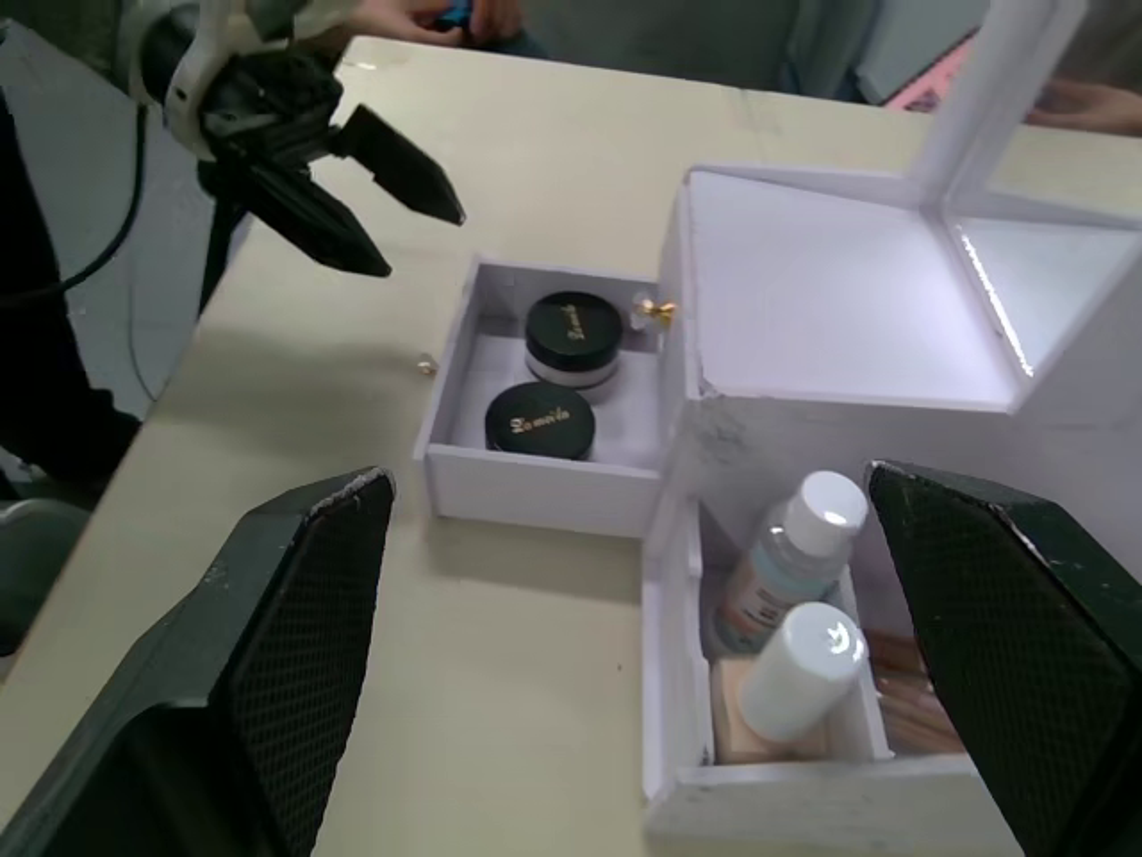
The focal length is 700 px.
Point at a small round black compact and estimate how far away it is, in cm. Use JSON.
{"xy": [537, 418], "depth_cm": 32.8}
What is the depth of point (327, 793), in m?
0.073
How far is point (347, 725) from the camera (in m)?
0.079
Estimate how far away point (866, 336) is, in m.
0.277
